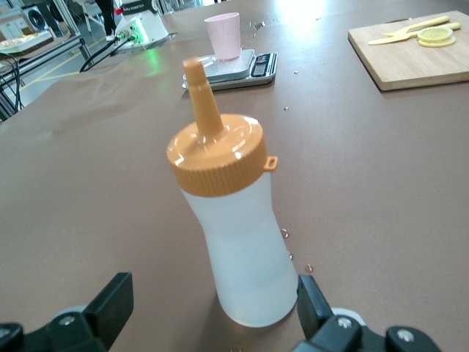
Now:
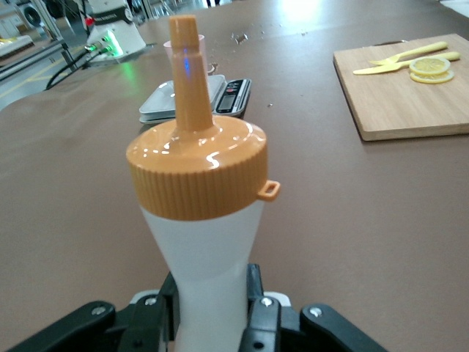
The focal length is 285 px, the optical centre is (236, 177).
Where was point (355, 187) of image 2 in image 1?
[378, 120]
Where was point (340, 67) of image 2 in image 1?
[355, 40]
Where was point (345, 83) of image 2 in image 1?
[361, 51]
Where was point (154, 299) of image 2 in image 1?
on the gripper
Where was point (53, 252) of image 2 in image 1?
[132, 178]
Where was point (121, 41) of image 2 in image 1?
[147, 29]
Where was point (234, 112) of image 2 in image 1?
[267, 76]
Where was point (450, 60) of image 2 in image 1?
[452, 29]
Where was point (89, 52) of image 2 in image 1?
[118, 40]
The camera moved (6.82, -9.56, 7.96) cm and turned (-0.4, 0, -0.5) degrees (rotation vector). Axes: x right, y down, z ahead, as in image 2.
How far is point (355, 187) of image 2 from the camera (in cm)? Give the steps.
Match in image 1: (378, 120)
Lens distortion: small
Without the rotation = (378, 120) rotated by (0.4, 0, 0.5) degrees = (379, 119)
Shift in y = 119 − 187 = -68 px
Pixels from centre = 119 − 177 = -58 px
Depth = (focal length × move down − pixels from centre × move ahead) / shift = (285 × (-9.56) − (-58) × 7.96) / (-68) = (-2724.6 − (-461.68)) / (-68) = -2262.92 / (-68) = 33.3 cm
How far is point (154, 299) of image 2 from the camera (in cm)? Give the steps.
Match in image 1: it moves with the camera, so can't triangulate
Estimated depth ≈ 11.9 cm
